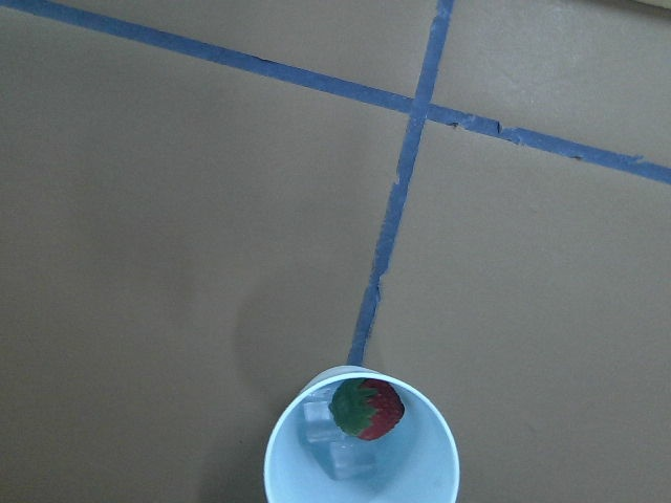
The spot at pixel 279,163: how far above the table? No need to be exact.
The spot at pixel 279,163 is 0 cm above the table.
